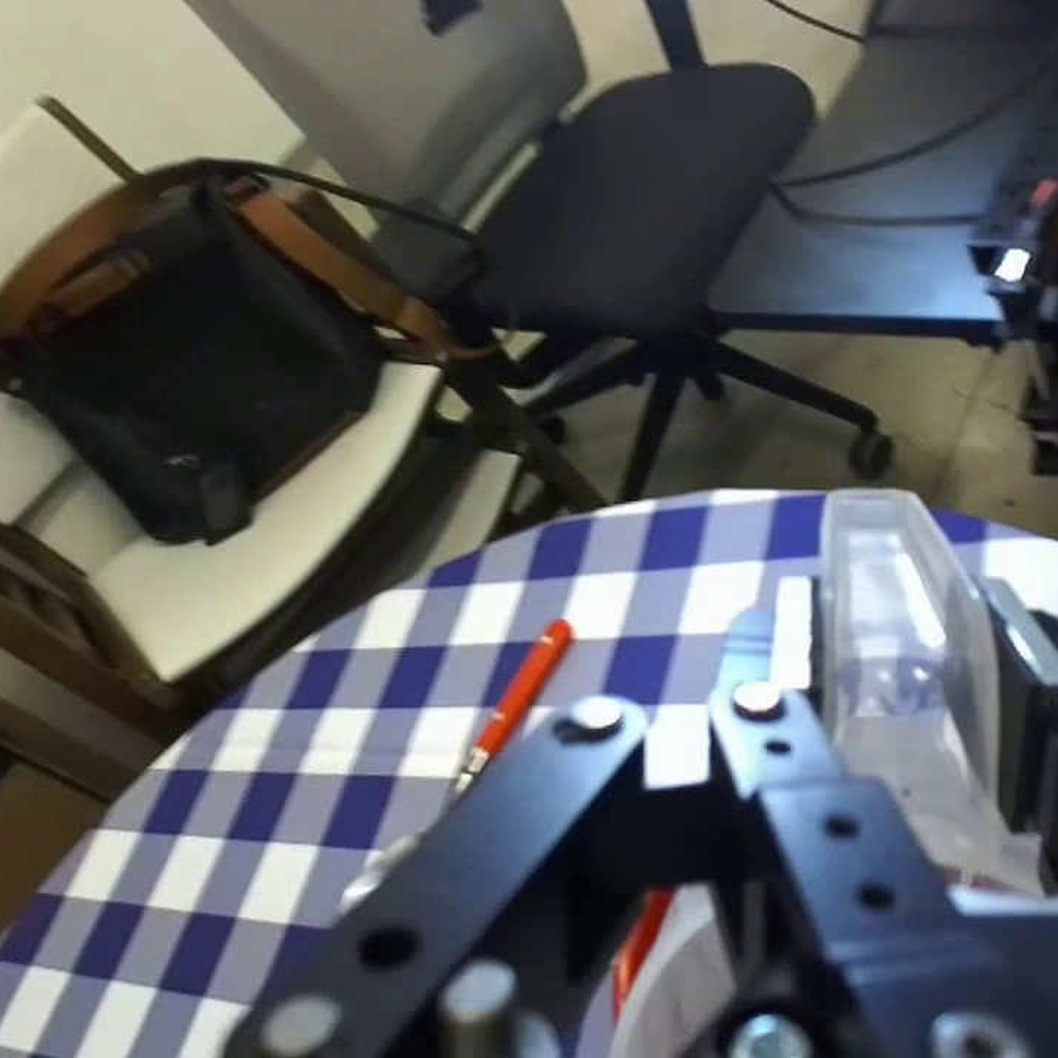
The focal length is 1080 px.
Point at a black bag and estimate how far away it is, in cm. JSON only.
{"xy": [191, 357], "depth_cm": 124.3}
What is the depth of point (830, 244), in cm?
64.0
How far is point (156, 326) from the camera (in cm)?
123.7
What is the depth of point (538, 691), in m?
0.637
